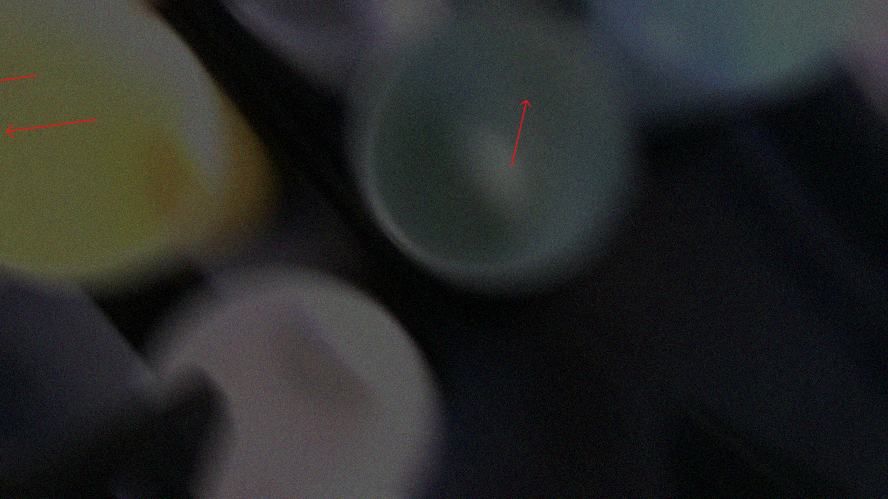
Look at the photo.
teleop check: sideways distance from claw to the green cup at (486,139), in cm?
That's 1.7 centimeters to the right.
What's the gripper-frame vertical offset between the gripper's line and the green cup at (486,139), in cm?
Nudge it 2.5 centimeters up.
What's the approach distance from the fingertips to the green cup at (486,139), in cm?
About 13.6 centimeters.
